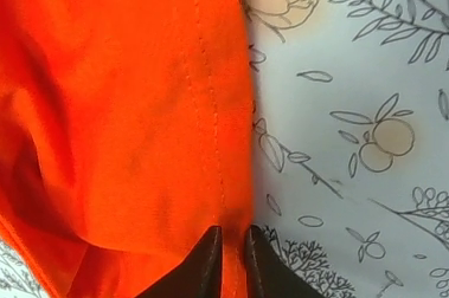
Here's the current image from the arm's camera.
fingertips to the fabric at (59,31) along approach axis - 3.7 centimetres
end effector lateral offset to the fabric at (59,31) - left: 5.0 centimetres
